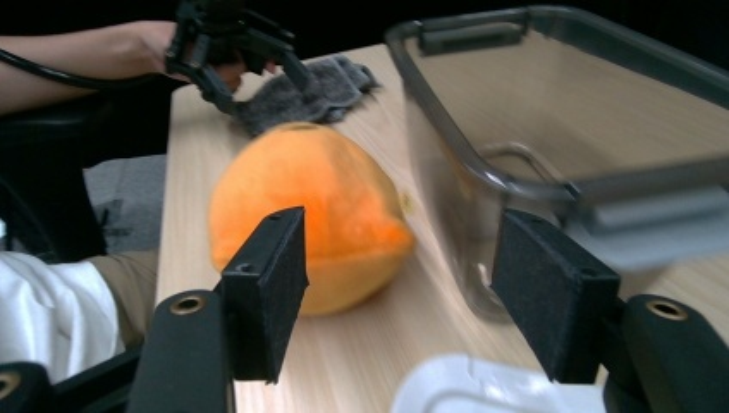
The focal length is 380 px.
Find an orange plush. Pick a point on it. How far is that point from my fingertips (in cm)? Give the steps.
Where the fingertips would meet: at (394, 228), depth ~ 11.2 cm
Orange plush: at (301, 167), depth ~ 20.9 cm
Forward = object depth - fingertip depth = 20.9 - 11.2 = 9.7 cm
Right of the fingertips ~ -4.4 cm
Down from the fingertips ~ -2.8 cm
Distance = sqrt(forward**2 + right**2 + down**2) = sqrt(9.7**2 + (-4.4)**2 + (-2.8)**2) = 11.0 cm
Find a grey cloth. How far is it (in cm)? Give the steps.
Position in the image: (343, 80)
Opposite edges: (243, 123), (371, 73)
Size in pixels = sqrt((371 - 243)**2 + (123 - 73)**2) = 137 px
Actual size ~ 17.5 cm
Depth = focal length * actual size / size in pixels = 380 * 17.5 / 137 = 48.5 cm
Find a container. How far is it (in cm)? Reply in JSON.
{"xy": [568, 116], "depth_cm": 32.5}
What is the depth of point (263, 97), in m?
0.452
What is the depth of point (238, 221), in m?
0.199
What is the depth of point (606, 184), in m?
0.146
